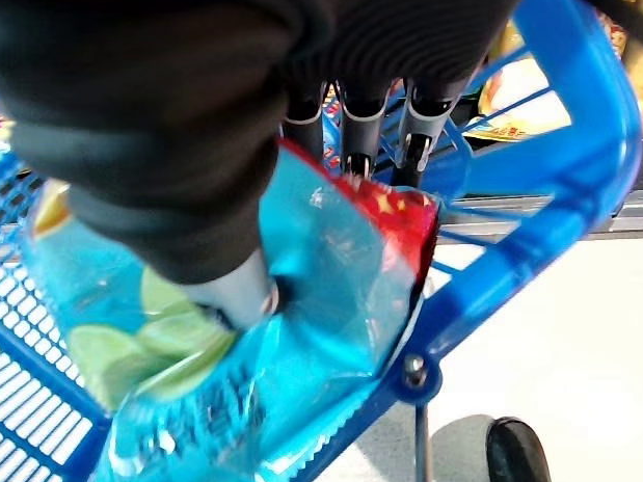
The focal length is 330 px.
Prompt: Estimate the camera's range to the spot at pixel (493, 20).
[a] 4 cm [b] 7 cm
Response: [b] 7 cm

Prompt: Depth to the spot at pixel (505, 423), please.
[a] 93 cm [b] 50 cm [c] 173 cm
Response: [b] 50 cm

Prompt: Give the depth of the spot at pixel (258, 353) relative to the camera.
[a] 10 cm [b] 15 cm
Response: [a] 10 cm

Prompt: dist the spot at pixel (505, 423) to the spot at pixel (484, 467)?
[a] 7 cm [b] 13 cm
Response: [a] 7 cm

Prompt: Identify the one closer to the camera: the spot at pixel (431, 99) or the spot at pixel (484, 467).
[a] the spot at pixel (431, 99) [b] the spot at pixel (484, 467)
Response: [a] the spot at pixel (431, 99)

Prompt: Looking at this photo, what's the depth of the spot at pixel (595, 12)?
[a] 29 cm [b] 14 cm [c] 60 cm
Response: [b] 14 cm

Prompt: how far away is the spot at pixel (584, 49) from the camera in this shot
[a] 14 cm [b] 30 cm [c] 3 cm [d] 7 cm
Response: [a] 14 cm

